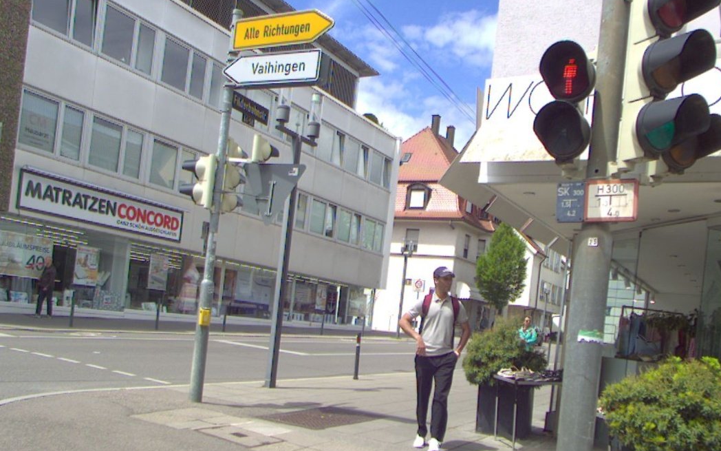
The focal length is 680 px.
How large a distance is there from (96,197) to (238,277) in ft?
29.3

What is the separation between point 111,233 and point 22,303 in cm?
348

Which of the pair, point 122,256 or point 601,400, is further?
point 122,256

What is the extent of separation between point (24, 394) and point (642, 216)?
709 centimetres

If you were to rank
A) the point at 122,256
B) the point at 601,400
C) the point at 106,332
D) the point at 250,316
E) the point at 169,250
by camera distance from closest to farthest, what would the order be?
the point at 601,400, the point at 106,332, the point at 122,256, the point at 169,250, the point at 250,316

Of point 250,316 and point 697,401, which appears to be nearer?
point 697,401

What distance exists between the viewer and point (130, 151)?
2272 cm

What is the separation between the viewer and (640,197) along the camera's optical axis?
334 centimetres

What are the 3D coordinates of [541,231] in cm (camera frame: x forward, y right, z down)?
(901, 237, 9)

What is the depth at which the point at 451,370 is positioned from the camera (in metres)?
6.68

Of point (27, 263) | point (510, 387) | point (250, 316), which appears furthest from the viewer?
point (250, 316)

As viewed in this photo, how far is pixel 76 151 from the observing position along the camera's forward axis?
20934mm

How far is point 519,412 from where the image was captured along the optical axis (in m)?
7.32

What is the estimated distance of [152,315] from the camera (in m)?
23.7

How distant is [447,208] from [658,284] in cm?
3380

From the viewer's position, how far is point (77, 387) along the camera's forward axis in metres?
8.71

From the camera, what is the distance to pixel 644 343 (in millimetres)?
8065

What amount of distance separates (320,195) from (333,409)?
23.3 m

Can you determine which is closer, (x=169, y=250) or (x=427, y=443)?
(x=427, y=443)

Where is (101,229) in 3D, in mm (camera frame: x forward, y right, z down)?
(21531, -8183, 150)

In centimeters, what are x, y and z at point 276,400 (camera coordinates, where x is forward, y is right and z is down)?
(910, -116, 231)

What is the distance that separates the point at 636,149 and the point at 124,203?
824 inches

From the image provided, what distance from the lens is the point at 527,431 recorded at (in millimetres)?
7706
